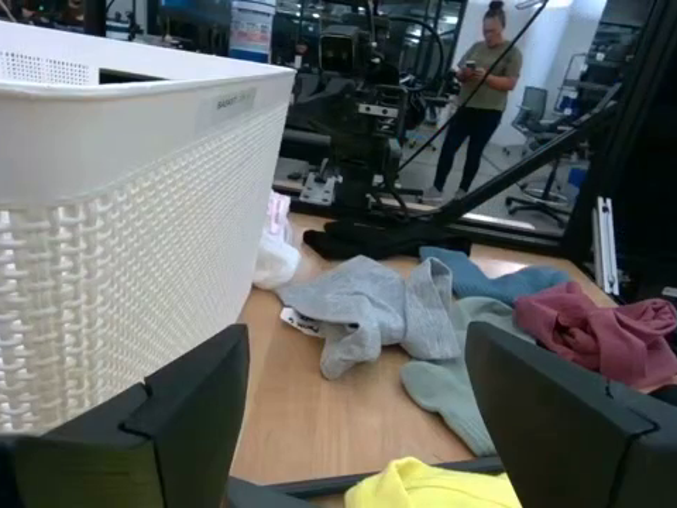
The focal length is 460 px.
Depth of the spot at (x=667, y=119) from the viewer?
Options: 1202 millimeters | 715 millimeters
715 millimeters
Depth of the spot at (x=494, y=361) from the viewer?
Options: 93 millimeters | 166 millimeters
93 millimeters
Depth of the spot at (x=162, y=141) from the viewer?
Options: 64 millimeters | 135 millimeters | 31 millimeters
135 millimeters
